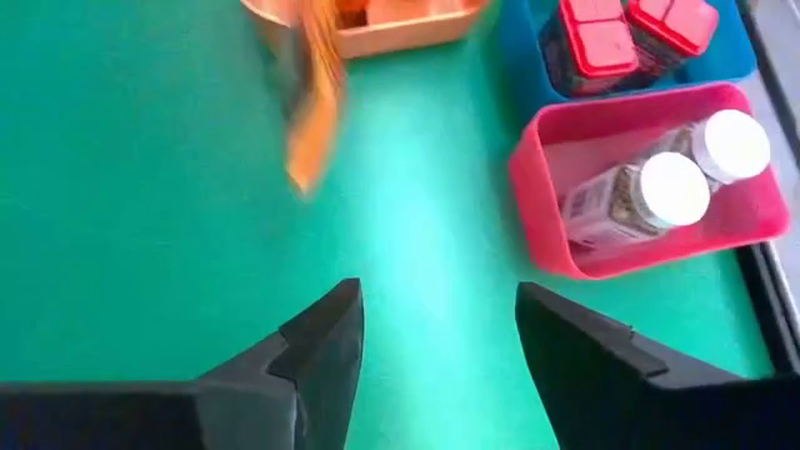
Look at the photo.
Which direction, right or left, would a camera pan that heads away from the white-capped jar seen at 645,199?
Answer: Left
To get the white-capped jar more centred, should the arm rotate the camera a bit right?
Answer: Yes
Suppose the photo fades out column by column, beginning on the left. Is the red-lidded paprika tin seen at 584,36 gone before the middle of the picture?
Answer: No
